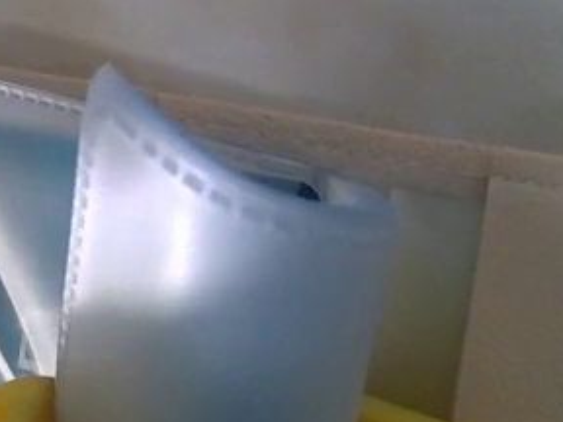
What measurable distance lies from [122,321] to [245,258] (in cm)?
1.6

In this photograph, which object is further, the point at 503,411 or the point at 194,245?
the point at 503,411

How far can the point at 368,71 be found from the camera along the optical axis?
10.2 cm

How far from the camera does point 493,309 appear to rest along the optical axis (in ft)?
0.330

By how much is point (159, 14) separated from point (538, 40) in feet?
0.161

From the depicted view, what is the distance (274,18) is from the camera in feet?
0.337

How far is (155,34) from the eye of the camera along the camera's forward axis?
0.105 meters

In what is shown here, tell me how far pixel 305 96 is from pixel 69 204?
0.113ft

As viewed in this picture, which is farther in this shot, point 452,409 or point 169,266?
point 452,409

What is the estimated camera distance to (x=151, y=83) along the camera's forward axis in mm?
105

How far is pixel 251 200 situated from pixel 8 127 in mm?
55

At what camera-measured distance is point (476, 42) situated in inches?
3.93

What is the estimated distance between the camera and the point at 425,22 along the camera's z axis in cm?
10.1

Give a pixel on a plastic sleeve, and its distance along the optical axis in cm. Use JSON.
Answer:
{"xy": [225, 315], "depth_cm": 6.3}

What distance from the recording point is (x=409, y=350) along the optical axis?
0.102 meters

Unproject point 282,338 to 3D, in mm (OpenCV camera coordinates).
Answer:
(0, 10, 63)

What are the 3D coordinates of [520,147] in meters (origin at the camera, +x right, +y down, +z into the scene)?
(0.029, -0.008, 0.100)
